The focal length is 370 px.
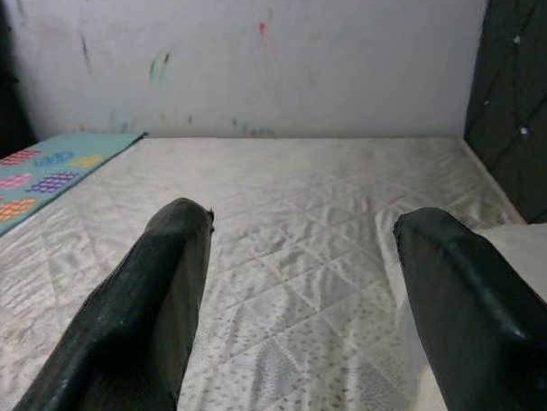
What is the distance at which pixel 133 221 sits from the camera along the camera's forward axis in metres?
0.933

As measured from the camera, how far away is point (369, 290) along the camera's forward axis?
0.664m

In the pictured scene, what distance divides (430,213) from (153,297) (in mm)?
71

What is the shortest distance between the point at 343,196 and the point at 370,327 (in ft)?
1.378

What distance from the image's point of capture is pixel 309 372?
0.531 meters

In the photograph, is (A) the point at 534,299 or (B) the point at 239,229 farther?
(B) the point at 239,229

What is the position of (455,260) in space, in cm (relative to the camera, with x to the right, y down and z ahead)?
(3.6, 1.1, 7.3)

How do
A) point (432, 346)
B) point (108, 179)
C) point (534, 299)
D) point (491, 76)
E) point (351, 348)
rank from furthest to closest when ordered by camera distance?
point (108, 179)
point (491, 76)
point (351, 348)
point (432, 346)
point (534, 299)

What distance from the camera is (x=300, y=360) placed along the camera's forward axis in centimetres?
54.8

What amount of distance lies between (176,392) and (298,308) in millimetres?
583

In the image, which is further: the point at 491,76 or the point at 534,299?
the point at 491,76

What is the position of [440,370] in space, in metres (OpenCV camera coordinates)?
(0.036, 0.036, 0.080)

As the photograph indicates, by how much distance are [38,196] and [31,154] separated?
0.420 meters

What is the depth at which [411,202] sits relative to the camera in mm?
898

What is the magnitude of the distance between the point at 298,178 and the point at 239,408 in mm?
681

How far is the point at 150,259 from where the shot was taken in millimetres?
68

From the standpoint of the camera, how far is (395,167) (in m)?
1.067

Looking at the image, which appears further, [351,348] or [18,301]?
[18,301]

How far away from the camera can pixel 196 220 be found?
0.283ft

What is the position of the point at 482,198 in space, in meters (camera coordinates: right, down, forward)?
(0.503, -0.017, 0.888)

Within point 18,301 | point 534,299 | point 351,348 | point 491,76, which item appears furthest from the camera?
point 491,76

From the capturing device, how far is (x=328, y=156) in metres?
1.176

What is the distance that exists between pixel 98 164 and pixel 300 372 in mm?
1059
